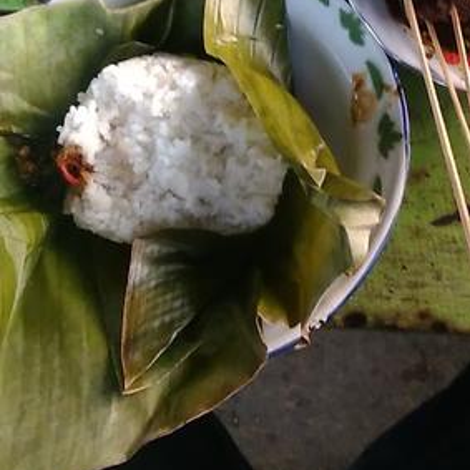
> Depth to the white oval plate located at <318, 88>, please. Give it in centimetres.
52.7
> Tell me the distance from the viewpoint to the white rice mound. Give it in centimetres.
48.2
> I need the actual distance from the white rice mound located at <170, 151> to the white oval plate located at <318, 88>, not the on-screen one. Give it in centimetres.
7.5
